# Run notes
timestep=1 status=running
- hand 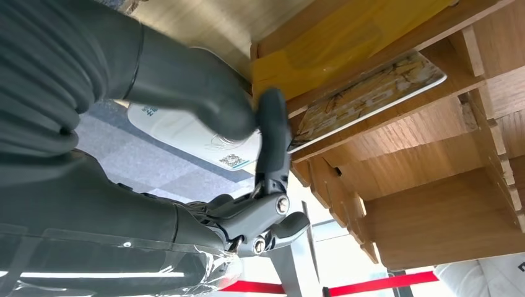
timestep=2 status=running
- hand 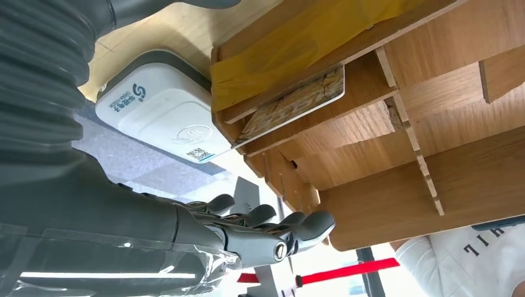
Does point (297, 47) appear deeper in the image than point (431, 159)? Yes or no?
no
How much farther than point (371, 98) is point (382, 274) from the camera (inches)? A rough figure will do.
117
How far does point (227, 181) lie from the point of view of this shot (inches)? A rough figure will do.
89
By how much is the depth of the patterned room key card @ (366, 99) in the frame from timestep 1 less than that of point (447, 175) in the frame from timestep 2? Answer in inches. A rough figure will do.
5
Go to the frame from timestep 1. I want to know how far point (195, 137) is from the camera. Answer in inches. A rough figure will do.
9
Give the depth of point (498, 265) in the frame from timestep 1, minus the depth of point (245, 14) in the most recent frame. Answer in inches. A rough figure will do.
19
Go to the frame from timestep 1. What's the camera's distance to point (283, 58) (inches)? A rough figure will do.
6
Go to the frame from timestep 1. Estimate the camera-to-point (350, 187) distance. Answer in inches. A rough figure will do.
9
